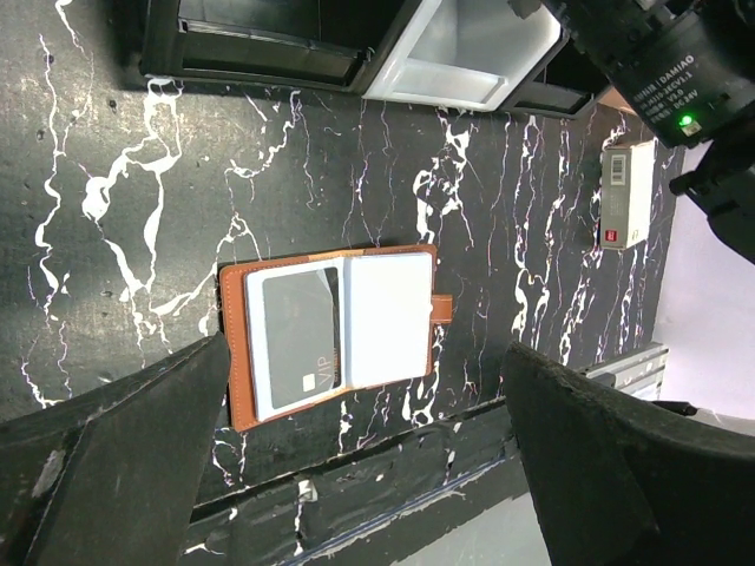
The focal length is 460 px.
object length the grey credit card at <302, 301>: 8 cm
